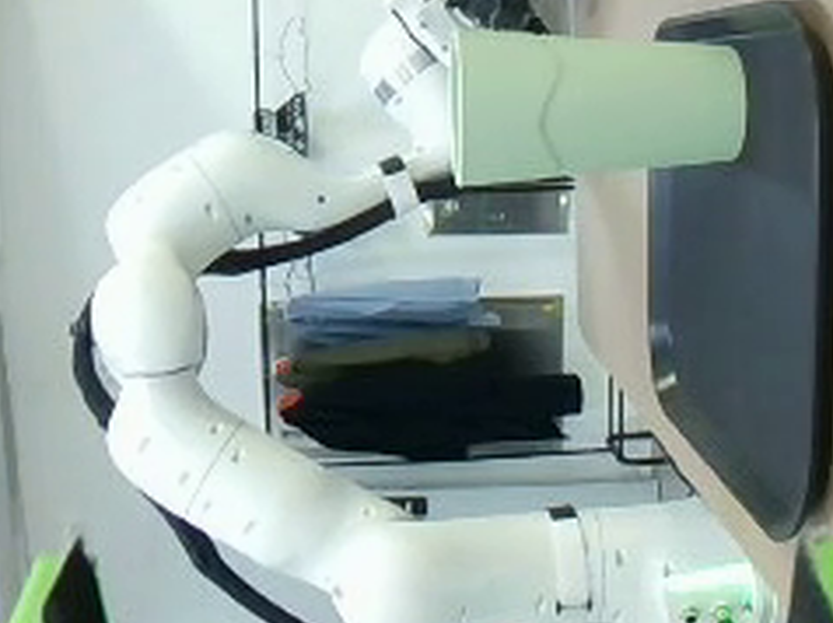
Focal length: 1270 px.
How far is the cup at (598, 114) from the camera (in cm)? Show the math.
Actual size ≈ 6.9 cm
Endpoints: (598, 40), (598, 169)
Size in the image = 169 − 40 = 129 px
Depth = focal length × actual size / size in the image = 1270 × 6.9 / 129 = 67.9 cm
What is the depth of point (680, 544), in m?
1.100
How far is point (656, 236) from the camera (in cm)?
86.5
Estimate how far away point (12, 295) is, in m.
4.439
